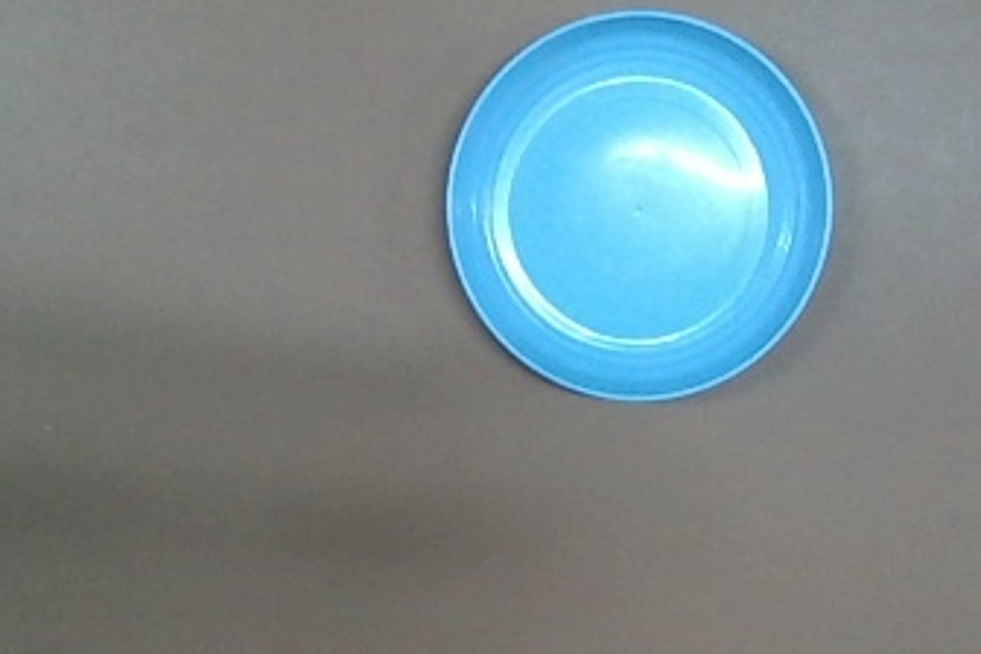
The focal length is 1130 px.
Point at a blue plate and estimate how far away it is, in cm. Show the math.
Position in the image: (637, 191)
Endpoints: (639, 13), (639, 398)
Span in the image = 398 - 13 = 385 px
Physical span: about 19.6 cm
Distance = focal length * physical span / span in the image = 1130 * 19.6 / 385 = 57.5 cm
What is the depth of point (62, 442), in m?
0.624
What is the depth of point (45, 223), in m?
0.605
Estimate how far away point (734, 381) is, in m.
0.614
